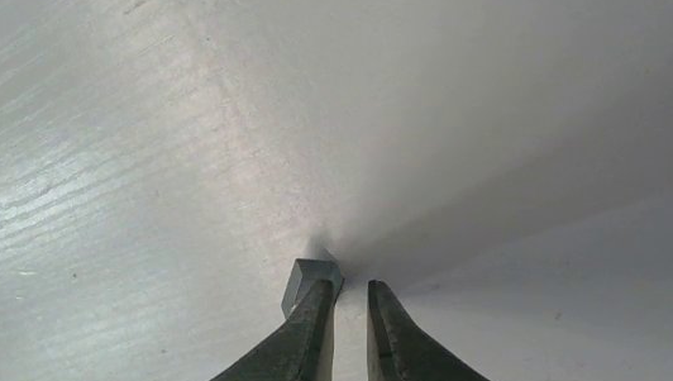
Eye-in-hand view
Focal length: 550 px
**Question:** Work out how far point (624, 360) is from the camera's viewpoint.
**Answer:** 14.0 cm, roughly.

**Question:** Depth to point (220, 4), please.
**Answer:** The depth is 13.4 cm.

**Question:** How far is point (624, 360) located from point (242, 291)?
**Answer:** That's roughly 11.0 cm.

